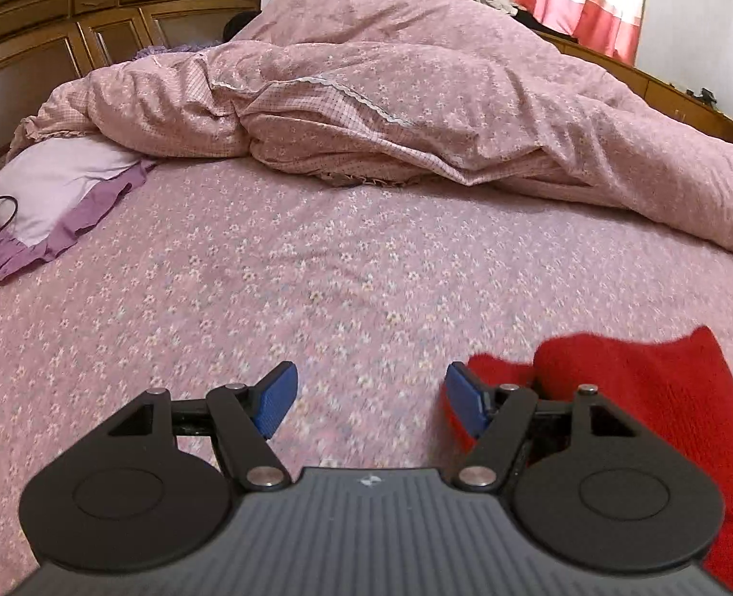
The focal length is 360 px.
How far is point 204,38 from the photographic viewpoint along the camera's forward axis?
993mm

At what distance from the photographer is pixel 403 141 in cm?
44.7

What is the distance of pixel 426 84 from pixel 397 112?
2.62 inches

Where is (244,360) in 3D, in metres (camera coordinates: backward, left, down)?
(-0.257, 0.091, 0.047)

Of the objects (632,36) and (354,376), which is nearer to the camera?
(354,376)

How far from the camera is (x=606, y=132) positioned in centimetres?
39.3

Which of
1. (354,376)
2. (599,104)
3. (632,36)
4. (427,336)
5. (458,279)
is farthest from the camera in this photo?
(632,36)

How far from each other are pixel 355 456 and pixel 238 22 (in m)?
1.300

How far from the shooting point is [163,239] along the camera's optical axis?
359 millimetres

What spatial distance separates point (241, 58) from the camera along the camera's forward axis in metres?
0.479

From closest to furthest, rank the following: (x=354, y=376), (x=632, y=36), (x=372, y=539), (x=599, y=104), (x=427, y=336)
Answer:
1. (x=372, y=539)
2. (x=354, y=376)
3. (x=427, y=336)
4. (x=599, y=104)
5. (x=632, y=36)

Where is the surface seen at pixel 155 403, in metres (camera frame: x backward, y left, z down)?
(-0.083, 0.057, 0.029)

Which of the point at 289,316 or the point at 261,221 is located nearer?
the point at 289,316

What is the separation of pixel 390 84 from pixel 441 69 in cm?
8.7

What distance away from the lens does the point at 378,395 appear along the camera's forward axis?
244mm

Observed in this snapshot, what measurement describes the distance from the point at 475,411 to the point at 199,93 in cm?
57.1

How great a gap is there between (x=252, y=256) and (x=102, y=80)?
1.730 feet

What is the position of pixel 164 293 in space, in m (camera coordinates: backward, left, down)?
(-0.300, 0.190, -0.003)

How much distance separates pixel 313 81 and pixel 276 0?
30.29 inches

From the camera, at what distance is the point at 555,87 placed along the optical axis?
0.421 meters

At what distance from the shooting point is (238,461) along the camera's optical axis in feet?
0.212

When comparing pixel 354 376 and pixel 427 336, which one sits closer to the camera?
pixel 354 376

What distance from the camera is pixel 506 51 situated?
0.639 m
